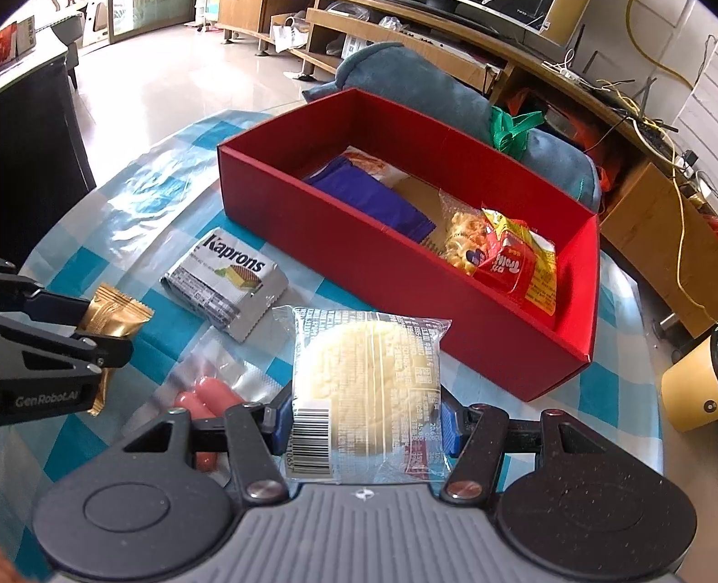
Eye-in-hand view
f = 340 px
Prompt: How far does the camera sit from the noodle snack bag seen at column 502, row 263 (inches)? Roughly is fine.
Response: approx. 8 in

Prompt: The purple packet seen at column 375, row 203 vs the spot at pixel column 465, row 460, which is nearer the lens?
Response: the spot at pixel column 465, row 460

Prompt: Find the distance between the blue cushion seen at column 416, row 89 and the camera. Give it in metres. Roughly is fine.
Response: approx. 0.33 m

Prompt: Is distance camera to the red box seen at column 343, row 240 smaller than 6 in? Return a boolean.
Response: false

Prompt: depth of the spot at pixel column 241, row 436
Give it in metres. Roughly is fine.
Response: approx. 0.07 m

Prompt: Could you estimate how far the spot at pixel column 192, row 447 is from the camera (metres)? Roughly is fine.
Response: approx. 0.07 m

